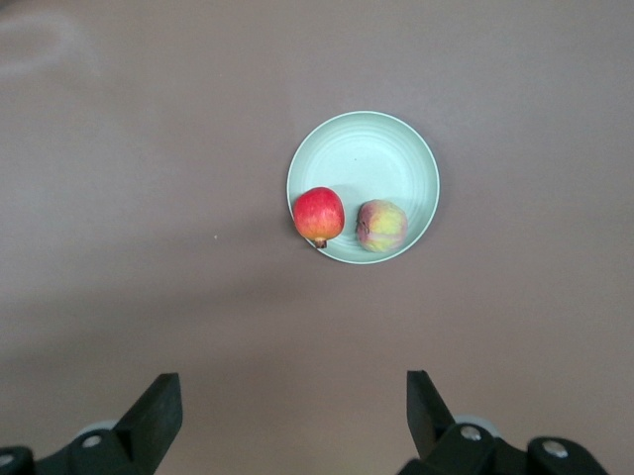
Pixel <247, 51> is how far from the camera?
Roughly 56.0cm from the viewpoint.
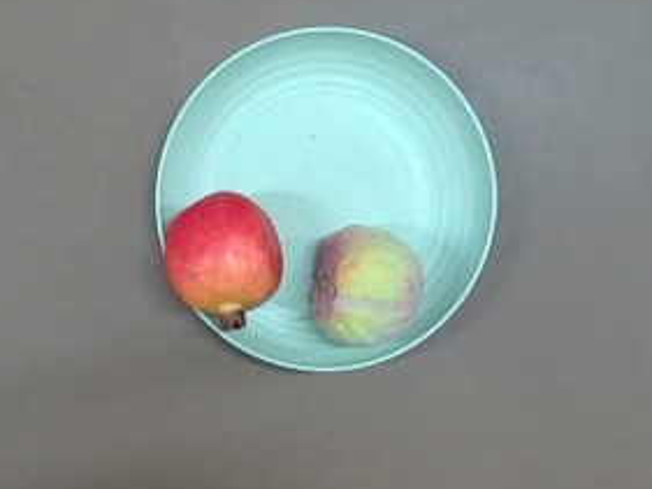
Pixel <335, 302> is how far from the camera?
Roughly 55.9cm from the viewpoint.
